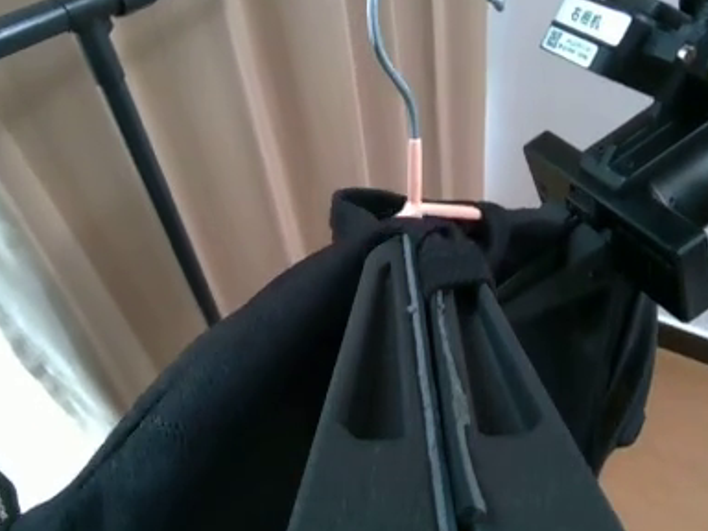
What's the front-to-back distance from the point at (620,152) to the point at (506,50), relative to the camera (millimeters)? Roughly is fine. Answer: The gap is 1032mm.
Say the depth of the point at (649,284). [millimeters] Roughly is fine. Answer: Approximately 303mm.
What's the z-distance of the point at (393,155) from the camera (millimeters)? Roughly is fine. Answer: That's 1145mm.
How far is the point at (423,0) from me, looking through this camera (millimeters)? Roughly is fine. Answer: Its depth is about 1109mm.
How far from the camera would you say the point at (34,198) is (millimeters)? Roughly is fine. Answer: Roughly 663mm from the viewpoint.
